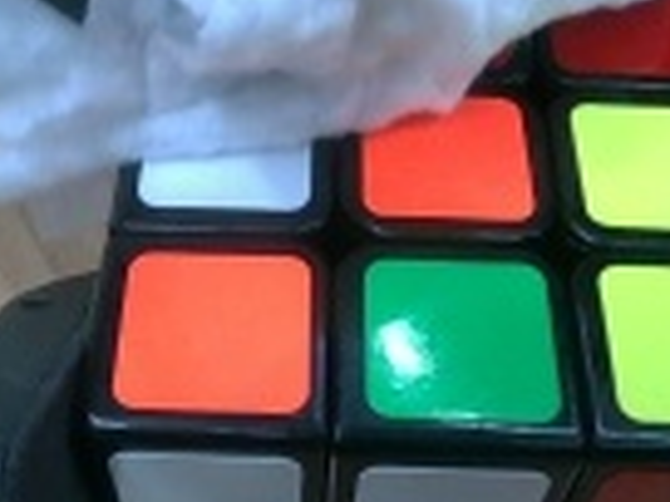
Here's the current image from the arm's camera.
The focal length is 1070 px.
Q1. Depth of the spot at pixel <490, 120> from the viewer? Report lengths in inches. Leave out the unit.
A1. 3.3

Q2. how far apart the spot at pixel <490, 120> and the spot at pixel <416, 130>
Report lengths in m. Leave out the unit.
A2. 0.006

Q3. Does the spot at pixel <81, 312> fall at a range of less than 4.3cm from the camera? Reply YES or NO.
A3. NO

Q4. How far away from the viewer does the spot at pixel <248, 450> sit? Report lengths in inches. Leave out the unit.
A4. 2.8

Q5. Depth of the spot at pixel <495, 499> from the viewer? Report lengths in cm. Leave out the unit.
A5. 7.6

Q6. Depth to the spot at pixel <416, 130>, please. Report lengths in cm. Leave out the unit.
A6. 8.3

